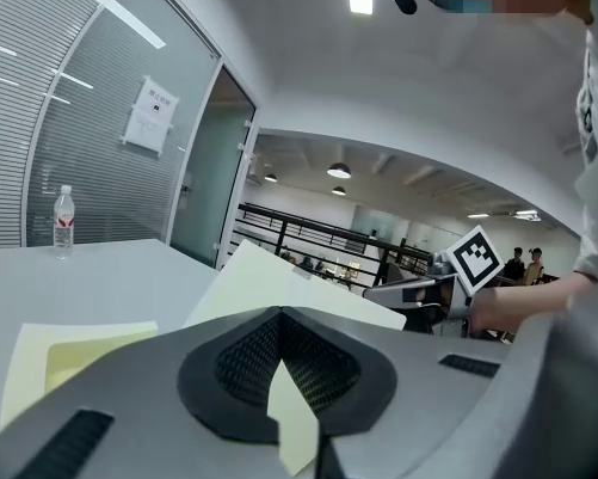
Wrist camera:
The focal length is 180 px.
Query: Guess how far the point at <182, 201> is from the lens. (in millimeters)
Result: 2161
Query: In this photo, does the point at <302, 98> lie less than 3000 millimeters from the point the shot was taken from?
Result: yep
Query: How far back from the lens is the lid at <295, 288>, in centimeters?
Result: 26.4
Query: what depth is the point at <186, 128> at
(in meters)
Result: 1.124
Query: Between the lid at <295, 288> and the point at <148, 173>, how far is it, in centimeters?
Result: 137.5
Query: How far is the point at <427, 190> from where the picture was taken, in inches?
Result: 174.9
